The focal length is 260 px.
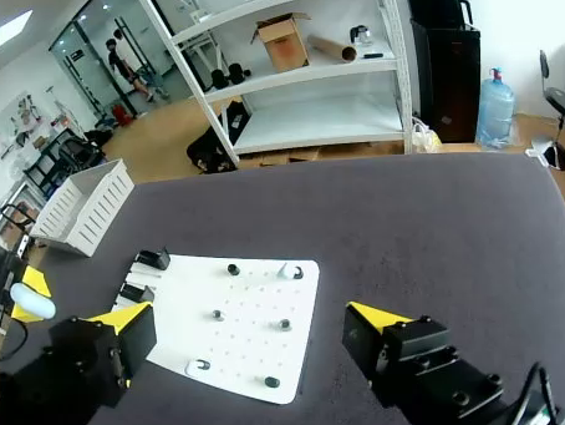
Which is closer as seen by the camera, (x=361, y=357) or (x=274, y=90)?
(x=361, y=357)

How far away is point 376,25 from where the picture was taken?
122.1cm

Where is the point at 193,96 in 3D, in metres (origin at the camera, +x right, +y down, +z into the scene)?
(-1.213, -1.634, 3.287)

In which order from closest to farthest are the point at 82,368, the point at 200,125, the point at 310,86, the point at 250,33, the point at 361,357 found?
the point at 82,368, the point at 361,357, the point at 250,33, the point at 310,86, the point at 200,125

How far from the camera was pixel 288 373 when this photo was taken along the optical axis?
0.22 meters

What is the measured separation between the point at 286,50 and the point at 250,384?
132.9 centimetres

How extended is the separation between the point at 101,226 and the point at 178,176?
62.38 inches

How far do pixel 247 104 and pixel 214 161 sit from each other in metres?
0.56

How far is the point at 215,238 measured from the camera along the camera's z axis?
1.223ft

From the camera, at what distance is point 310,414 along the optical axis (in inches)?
7.46

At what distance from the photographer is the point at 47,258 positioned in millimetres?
513

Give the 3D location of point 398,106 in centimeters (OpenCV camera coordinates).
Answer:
(75.2, -66.7, 146.6)

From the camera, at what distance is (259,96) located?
1870mm

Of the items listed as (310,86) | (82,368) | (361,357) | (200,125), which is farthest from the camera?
(200,125)

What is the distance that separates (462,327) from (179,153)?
239.9 cm

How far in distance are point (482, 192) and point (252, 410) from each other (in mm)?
378

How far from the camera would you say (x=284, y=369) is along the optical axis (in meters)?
0.22

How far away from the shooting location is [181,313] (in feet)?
0.97

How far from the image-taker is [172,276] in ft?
1.12

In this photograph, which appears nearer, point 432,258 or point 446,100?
point 432,258

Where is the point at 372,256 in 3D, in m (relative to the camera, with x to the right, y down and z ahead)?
(0.102, 0.048, 0.282)

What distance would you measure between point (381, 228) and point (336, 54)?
3.743 ft

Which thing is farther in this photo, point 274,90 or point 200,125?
point 200,125
